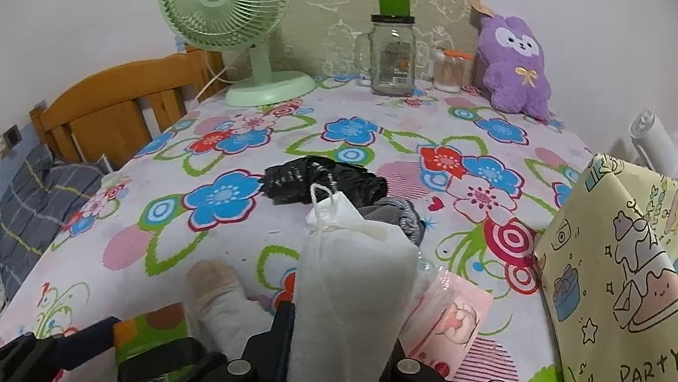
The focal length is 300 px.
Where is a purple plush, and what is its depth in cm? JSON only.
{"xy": [515, 79], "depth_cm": 36.4}
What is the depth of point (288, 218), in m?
0.241
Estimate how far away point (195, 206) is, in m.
0.265
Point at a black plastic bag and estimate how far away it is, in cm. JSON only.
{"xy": [288, 182], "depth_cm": 23.3}
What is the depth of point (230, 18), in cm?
32.4
